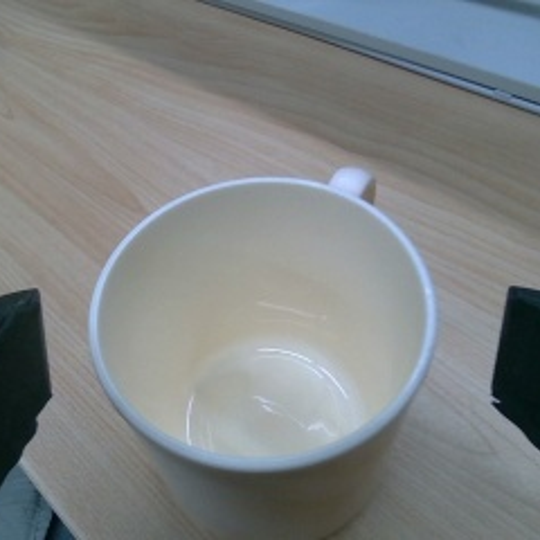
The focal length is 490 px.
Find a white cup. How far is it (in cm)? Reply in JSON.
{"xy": [262, 325], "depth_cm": 18.7}
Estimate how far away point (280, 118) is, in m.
0.305
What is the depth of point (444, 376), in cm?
19.5
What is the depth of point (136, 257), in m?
0.134
